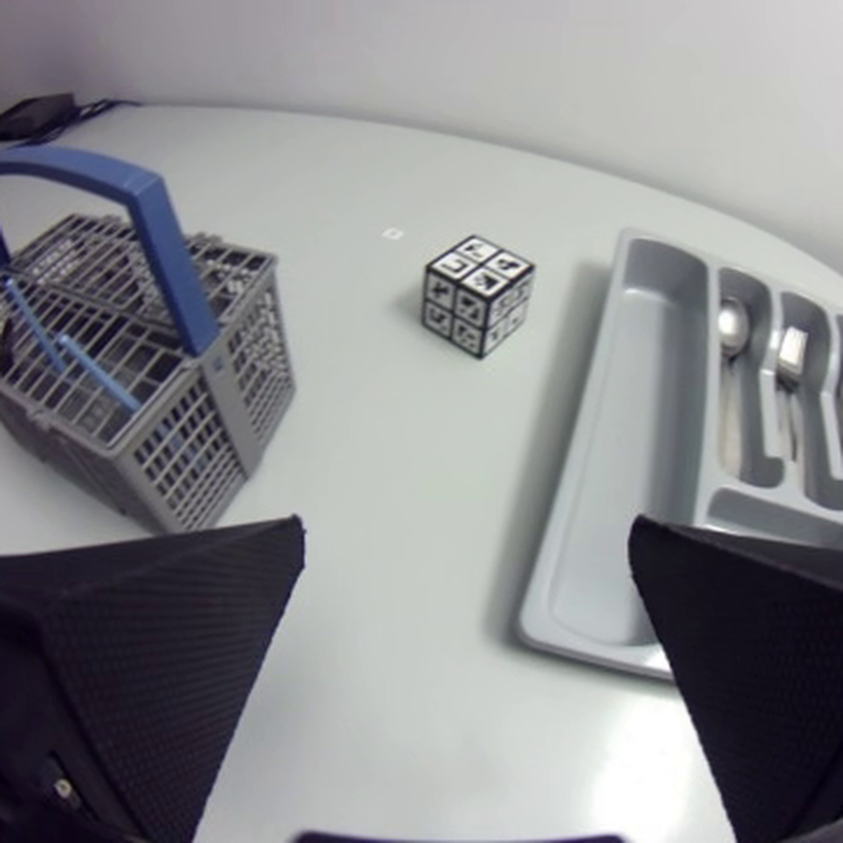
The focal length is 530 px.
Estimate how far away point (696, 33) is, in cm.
48.5
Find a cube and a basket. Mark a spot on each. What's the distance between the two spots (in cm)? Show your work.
Cube: at (476, 291), depth ≈ 37.0 cm
Basket: at (122, 352), depth ≈ 24.0 cm
Difference in the image plane ≈ 19.5 cm
Depth difference = 37.0 - 24.0 = 13.0 cm
Straight-line distance = sqrt(difference in the image plane^2 + depth difference^2) = sqrt(19.5^2 + 13.0^2) = 23.4 cm
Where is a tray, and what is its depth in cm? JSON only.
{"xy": [624, 471], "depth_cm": 35.4}
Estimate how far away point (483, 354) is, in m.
0.405
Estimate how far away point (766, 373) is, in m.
0.398
